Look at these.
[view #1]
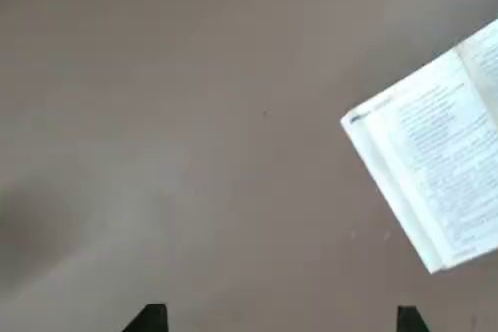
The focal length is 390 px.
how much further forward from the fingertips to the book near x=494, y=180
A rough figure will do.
Roughly 13 in
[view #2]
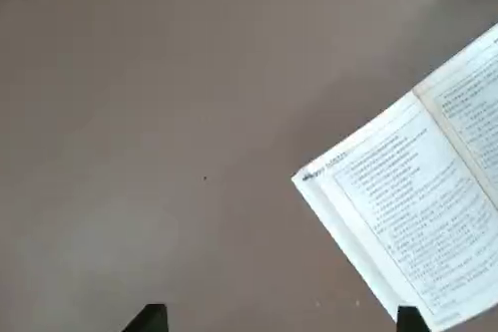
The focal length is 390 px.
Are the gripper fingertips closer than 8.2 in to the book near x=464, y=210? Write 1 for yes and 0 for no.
0
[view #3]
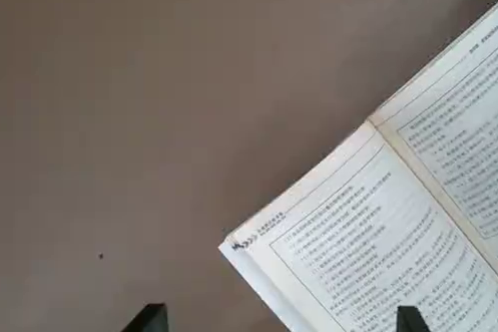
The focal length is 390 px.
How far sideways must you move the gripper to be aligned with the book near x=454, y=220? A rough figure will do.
5 in to the right
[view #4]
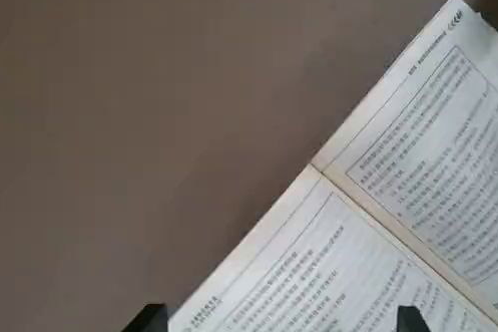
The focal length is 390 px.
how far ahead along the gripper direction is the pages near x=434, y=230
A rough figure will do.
Roughly 4 in
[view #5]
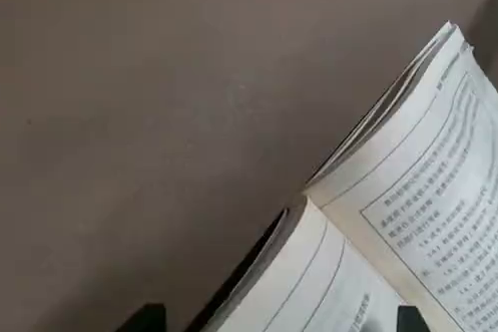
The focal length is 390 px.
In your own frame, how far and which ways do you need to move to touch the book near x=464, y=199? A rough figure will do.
3 in to the right, 2 in up, 2 in forward
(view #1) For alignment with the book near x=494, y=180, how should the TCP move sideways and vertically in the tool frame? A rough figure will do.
9 in to the right, 1 in up
